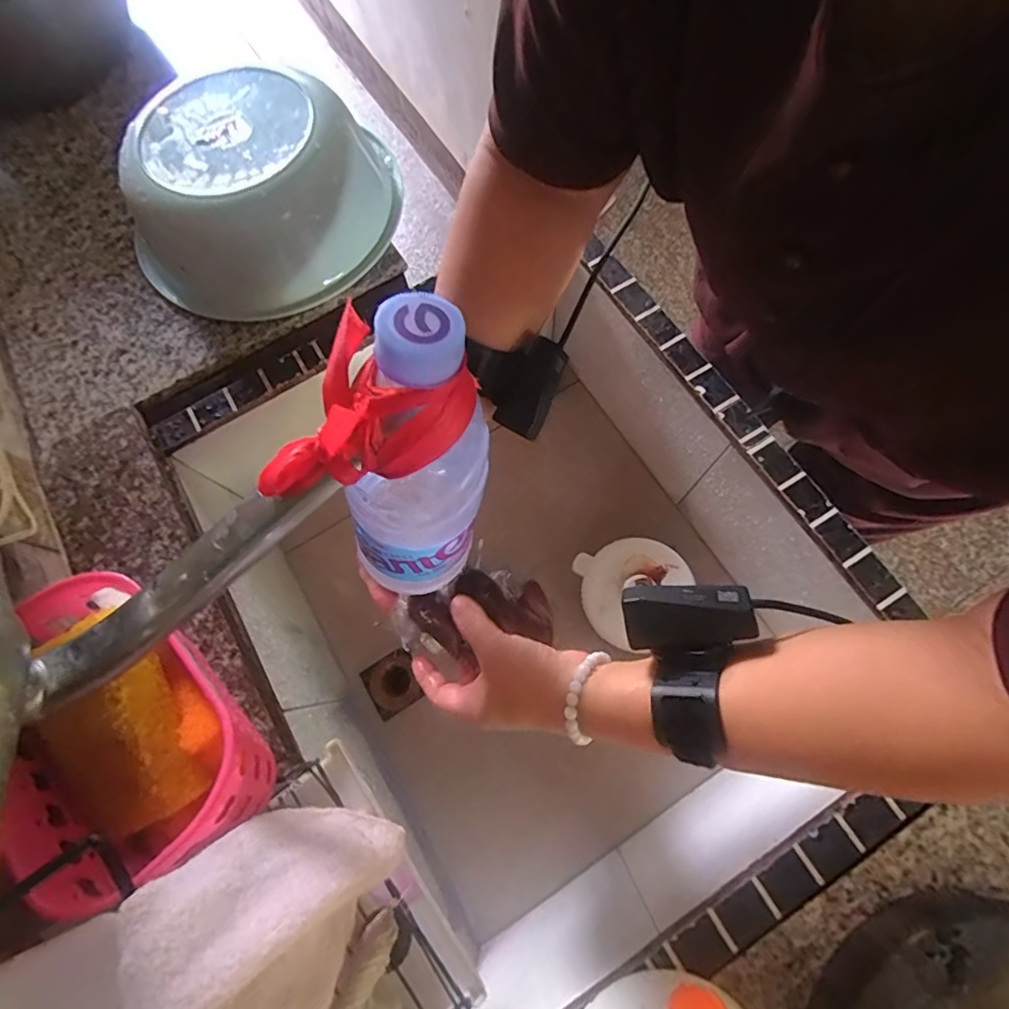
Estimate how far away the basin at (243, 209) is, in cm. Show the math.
Edge pixels: (120, 189), (403, 189)
Actual size ≈ 30.5 cm
Size in pixels = 403 - 120 = 283 px
Focal length ≈ 530 px
Depth = focal length · actual size / size in pixels = 530 · 30.5 / 283 = 57.1 cm
